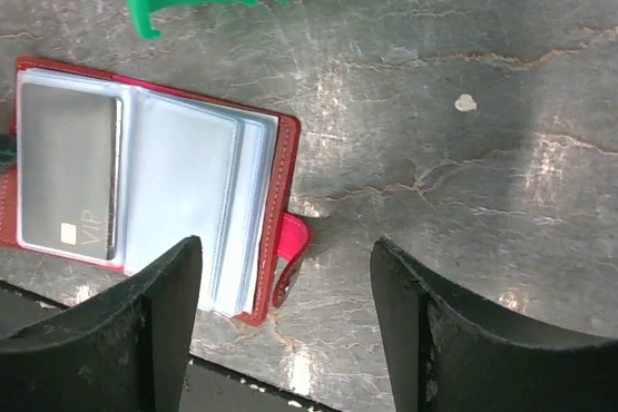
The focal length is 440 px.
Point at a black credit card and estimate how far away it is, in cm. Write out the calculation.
Pixel: (68, 128)
Edge pixels: (63, 252), (71, 91)
Apparent size = sqrt((71 - 63)^2 + (252 - 91)^2) = 161 px
True size ≈ 8.7 cm
Distance = focal length * true size / apparent size = 440 * 8.7 / 161 = 23.8 cm
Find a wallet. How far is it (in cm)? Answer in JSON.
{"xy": [130, 167], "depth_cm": 21.2}
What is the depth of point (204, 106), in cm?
19.3
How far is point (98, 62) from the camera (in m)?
0.219
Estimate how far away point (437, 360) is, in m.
0.086
